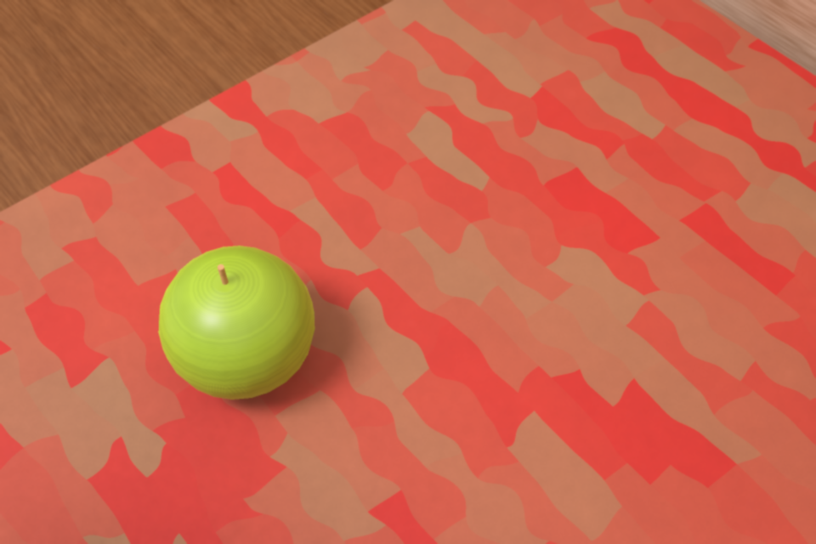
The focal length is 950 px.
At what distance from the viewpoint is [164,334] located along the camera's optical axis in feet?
1.231

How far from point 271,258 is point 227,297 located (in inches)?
1.13

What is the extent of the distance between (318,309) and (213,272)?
0.070 meters

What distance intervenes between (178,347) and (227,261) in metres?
0.038

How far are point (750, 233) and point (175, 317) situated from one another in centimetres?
26.8

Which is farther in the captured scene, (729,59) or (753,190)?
(729,59)

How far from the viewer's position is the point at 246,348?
0.364m

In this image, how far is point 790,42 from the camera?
53.0 cm

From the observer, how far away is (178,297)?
372mm

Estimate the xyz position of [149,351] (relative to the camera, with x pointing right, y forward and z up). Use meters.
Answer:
(-0.114, 0.420, -0.035)

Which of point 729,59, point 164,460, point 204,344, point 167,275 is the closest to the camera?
point 204,344

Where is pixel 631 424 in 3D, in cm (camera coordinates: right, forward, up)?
(9.3, 39.5, -6.3)

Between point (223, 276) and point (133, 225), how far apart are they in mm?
118

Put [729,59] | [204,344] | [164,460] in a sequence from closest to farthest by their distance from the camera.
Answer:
[204,344], [164,460], [729,59]

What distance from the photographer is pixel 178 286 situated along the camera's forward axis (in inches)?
14.76

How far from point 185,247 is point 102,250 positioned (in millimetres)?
40

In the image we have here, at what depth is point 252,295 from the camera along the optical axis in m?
0.368

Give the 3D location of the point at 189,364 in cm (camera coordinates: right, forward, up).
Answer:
(-8.5, 36.9, -3.6)

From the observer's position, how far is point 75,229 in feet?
1.510

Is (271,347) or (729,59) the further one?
(729,59)

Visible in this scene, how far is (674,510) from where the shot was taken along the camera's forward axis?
374mm

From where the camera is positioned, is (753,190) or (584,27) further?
(584,27)

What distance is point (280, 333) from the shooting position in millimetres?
370
